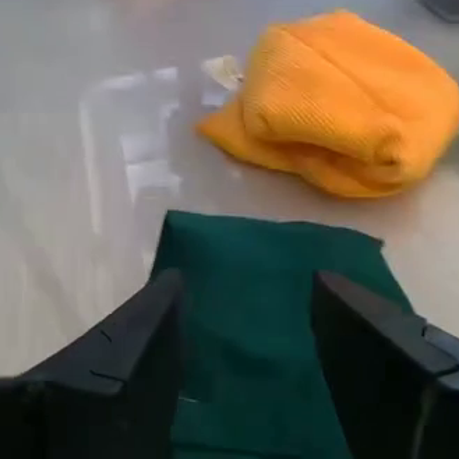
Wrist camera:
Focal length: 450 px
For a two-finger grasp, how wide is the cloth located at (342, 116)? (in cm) 11.4
